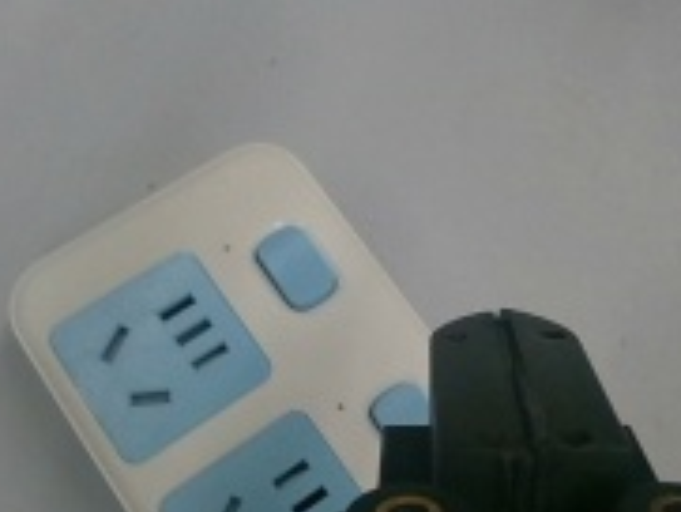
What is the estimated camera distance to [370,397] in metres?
0.167

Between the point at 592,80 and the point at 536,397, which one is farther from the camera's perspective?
the point at 592,80

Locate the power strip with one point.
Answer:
(159, 344)

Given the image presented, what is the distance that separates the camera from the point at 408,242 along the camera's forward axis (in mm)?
211

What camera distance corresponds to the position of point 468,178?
21.8 cm

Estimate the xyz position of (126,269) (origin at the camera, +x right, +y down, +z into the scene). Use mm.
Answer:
(-45, 3, 178)

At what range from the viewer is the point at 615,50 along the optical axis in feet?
0.765

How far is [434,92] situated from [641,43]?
6.3cm

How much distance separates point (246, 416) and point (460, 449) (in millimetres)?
97

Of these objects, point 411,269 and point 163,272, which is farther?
point 411,269

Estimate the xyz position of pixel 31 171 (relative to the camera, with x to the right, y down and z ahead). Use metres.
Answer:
(-0.078, -0.021, 0.220)

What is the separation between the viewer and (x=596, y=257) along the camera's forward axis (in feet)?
0.686

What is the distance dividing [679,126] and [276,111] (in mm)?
111

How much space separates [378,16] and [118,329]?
11.9 cm

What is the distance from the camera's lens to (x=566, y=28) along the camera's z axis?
0.236 meters

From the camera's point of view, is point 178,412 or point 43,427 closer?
point 178,412

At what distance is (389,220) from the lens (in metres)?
0.214

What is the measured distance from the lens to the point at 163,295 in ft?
0.575
